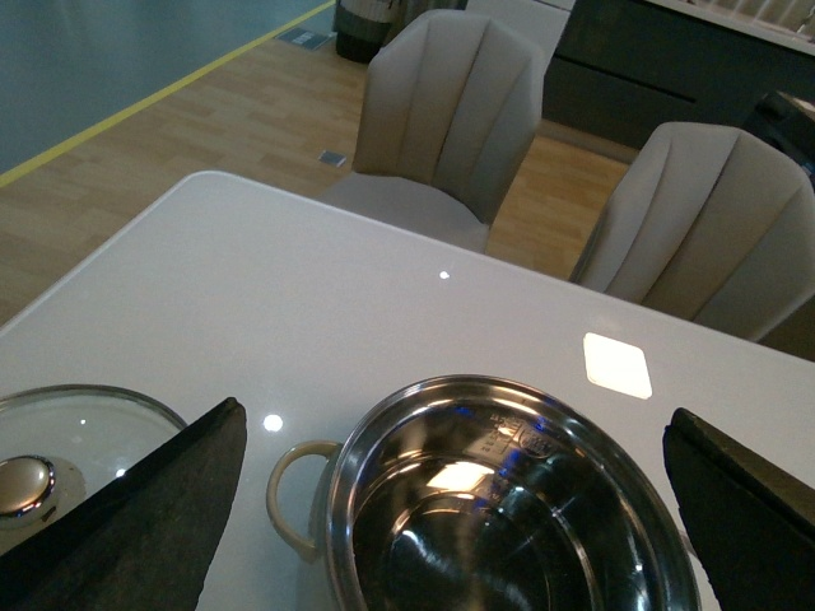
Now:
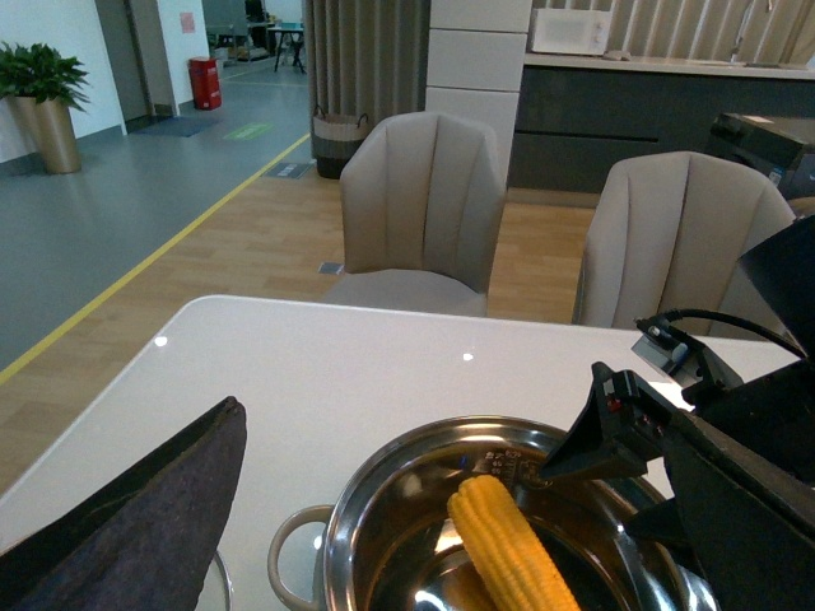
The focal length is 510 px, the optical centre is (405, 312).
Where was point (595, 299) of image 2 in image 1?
[600, 259]
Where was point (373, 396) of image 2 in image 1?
[373, 318]
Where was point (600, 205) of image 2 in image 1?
[635, 164]
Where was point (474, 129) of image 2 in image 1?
[522, 46]
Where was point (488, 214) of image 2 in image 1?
[514, 144]
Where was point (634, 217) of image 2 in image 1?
[664, 185]
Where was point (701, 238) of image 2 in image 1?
[720, 222]
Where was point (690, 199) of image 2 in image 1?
[724, 180]
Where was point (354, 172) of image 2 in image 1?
[385, 63]
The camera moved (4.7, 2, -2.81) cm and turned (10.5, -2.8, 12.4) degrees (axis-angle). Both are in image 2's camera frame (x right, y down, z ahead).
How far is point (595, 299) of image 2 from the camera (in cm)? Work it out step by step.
Match in image 1: (600, 259)
Lens distortion: small
Without the rotation = (600, 259) rotated by (-10.5, 2.8, -12.4) degrees = (621, 308)
Parallax in x = 621 - 595 = 26 px
Pixels from centre = 621 - 405 = 216 px
Depth = (focal length * move right - pixels from centre * move ahead) / parallax = (510 * 4.7 - 216 * (-2.81)) / 26 = (2397 - (-606.96)) / 26 = 3003.96 / 26 = 115.5 cm
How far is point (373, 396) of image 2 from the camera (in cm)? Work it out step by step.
Match in image 1: (373, 318)
Lens distortion: small
Without the rotation = (373, 318) rotated by (-10.5, 2.8, -12.4) degrees = (410, 416)
Parallax in x = 410 - 373 = 37 px
Pixels from centre = 410 - 405 = 5 px
Depth = (focal length * move right - pixels from centre * move ahead) / parallax = (510 * 4.7 - 5 * (-2.81)) / 37 = (2397 - (-14.05)) / 37 = 2411.05 / 37 = 65.2 cm
